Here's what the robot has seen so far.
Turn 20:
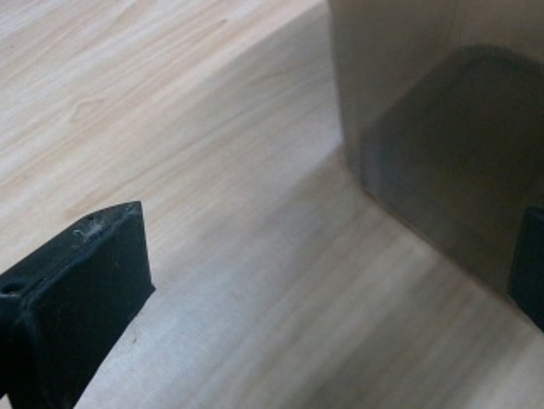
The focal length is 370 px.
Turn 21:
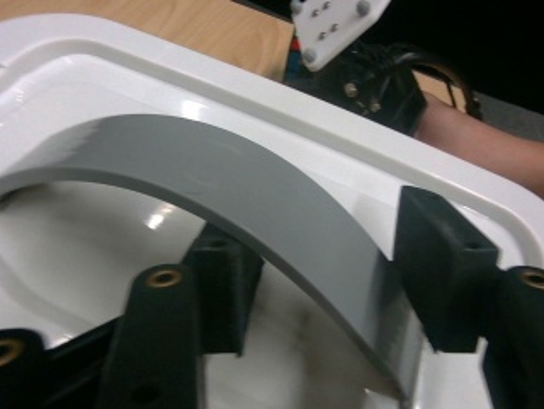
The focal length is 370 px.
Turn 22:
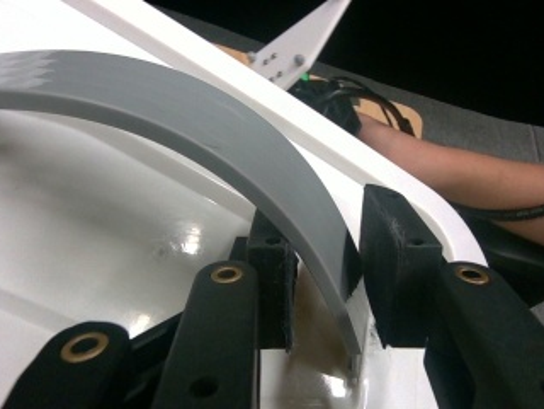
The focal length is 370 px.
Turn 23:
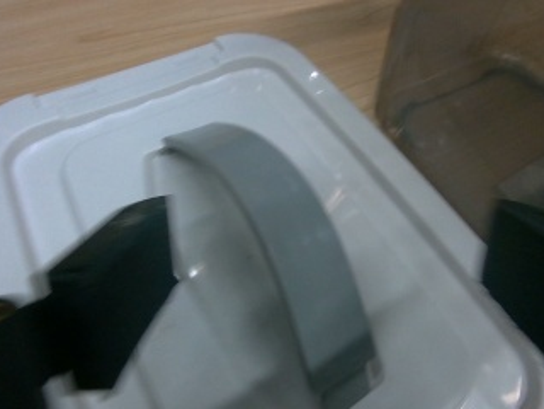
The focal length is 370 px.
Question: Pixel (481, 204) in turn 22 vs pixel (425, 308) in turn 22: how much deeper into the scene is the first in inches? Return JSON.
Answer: {"answer_in": 10.1}

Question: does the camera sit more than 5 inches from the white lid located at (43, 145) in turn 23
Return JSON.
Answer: {"answer": true}

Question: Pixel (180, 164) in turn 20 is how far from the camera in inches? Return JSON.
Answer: {"answer_in": 7.5}

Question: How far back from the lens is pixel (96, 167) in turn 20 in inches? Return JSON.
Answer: {"answer_in": 7.7}

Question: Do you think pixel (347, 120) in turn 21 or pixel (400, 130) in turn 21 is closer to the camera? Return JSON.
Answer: {"answer": "pixel (347, 120) in turn 21"}

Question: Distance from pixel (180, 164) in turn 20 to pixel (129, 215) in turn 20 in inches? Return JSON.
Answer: {"answer_in": 4.5}

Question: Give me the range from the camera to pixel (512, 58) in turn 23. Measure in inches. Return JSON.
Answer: {"answer_in": 9.1}

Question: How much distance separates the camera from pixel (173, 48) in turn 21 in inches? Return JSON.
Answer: {"answer_in": 6.3}

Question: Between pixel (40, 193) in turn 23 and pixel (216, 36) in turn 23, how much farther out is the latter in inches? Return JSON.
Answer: {"answer_in": 2.4}

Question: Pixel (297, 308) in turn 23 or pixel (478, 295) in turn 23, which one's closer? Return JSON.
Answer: {"answer": "pixel (297, 308) in turn 23"}

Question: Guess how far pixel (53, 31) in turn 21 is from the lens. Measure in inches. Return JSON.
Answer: {"answer_in": 6.1}

